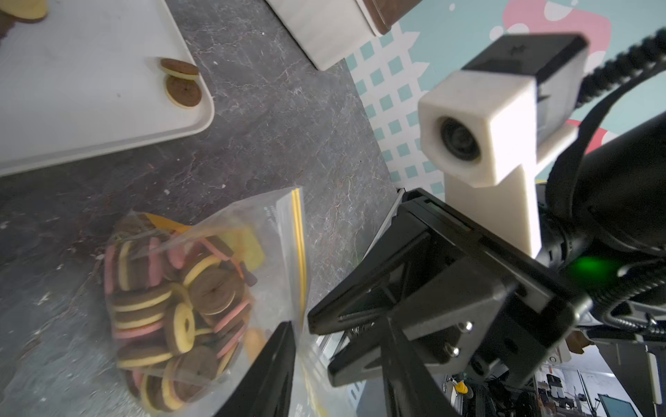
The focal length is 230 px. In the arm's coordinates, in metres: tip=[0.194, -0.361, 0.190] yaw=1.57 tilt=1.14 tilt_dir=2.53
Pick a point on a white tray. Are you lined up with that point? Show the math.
White tray: at (84, 100)
Going straight down, the gripper lands at: (174, 317)
Error right in the image ≈ -0.095 m
Error up in the image ≈ 0.146 m
Image right, in the arm's axes = (cos(yaw), sin(yaw)) = (cos(1.57), sin(1.57)) = (0.001, 1.000)
Image up, in the arm's axes = (-sin(yaw), cos(yaw)) = (-1.000, 0.001)
Move = error right × image right + error up × image up = -0.095 × (0.001, 1.000) + 0.146 × (-1.000, 0.001) = (-0.146, -0.095) m
New position = tip + move = (0.194, -0.361) + (-0.146, -0.095) = (0.048, -0.456) m
Length of the move = √((-0.146)² + (-0.095)²) = 0.174 m
Lined up (within 0.02 m)? 0.174 ≥ 0.02, so no
